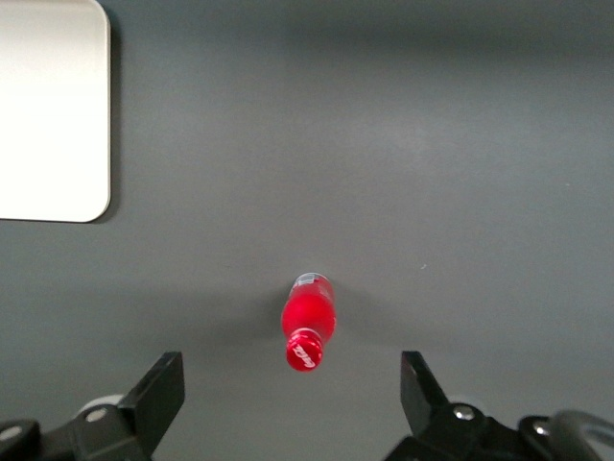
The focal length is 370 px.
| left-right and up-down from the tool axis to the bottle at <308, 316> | right: 0.006 m, down: 0.045 m |
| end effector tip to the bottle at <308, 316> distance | 0.177 m |
